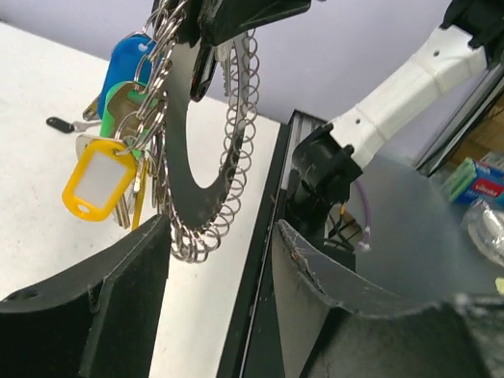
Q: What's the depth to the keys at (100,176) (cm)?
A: 14.6
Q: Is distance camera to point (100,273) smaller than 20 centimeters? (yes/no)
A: yes
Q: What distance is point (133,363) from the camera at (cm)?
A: 9.7
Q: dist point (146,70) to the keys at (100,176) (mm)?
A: 45
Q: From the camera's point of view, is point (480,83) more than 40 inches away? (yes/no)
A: no
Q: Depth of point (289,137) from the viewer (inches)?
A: 30.5
